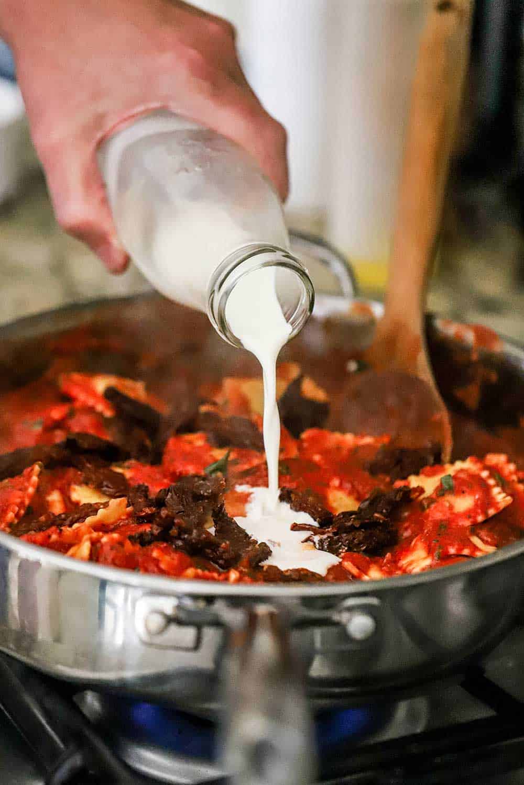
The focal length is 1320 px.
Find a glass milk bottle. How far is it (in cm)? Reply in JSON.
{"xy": [203, 222], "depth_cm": 54.8}
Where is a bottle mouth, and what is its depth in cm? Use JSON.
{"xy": [285, 286], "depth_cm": 55.4}
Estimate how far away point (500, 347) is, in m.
0.639
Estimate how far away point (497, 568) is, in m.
0.451
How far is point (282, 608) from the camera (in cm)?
43.2
